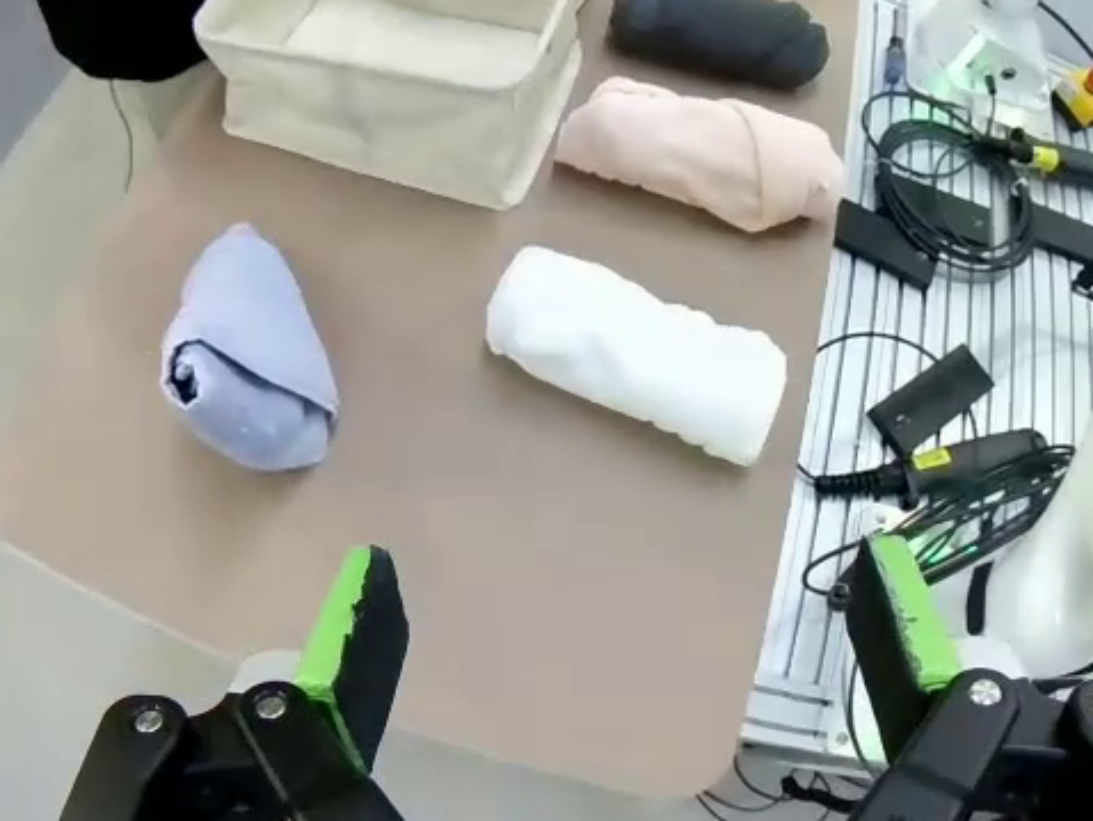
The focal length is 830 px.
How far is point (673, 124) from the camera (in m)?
0.634
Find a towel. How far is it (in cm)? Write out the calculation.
Pixel: (579, 328)
Endpoints: (496, 292), (776, 410)
Apparent size = sqrt((776 - 496)^2 + (410 - 292)^2) = 304 px
True size: about 20.6 cm
Depth = focal length * true size / apparent size = 830 * 20.6 / 304 = 56.2 cm
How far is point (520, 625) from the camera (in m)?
0.531
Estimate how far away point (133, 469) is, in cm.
52.8
